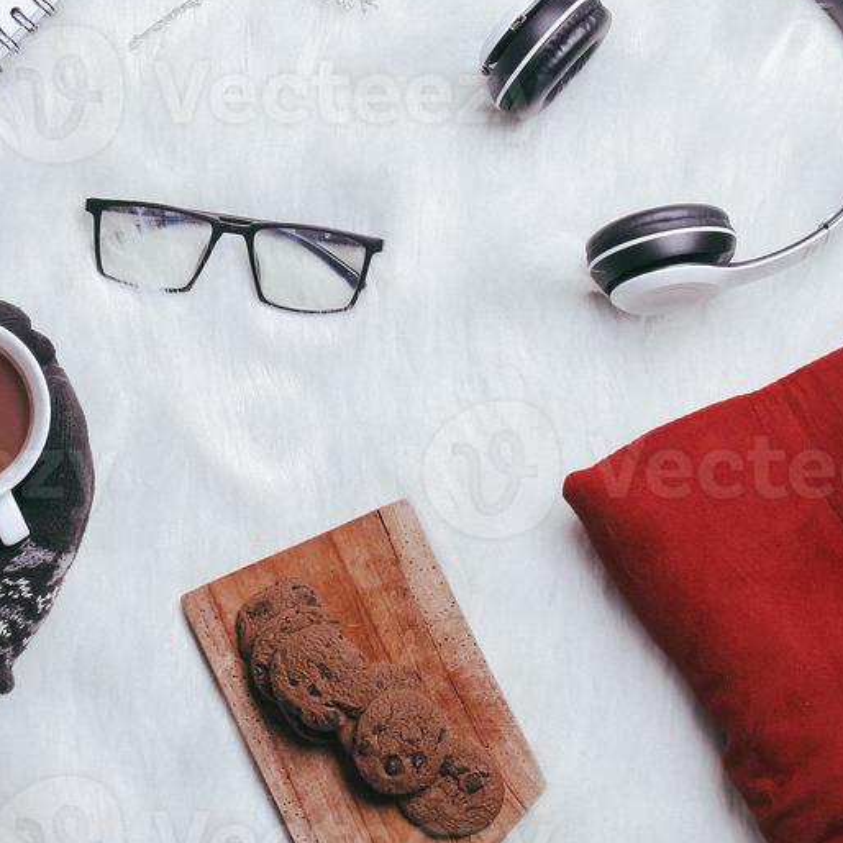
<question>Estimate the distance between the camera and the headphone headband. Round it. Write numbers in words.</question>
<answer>Thirty-five inches.</answer>
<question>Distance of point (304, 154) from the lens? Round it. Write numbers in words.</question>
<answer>Thirty-five inches.</answer>
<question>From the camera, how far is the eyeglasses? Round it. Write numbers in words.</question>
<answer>Thirty-five inches.</answer>
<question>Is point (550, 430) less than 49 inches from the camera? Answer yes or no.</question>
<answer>Yes.</answer>
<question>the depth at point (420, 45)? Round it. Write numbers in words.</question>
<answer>Thirty-five inches.</answer>
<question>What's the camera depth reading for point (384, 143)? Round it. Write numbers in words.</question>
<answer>Thirty-five inches.</answer>
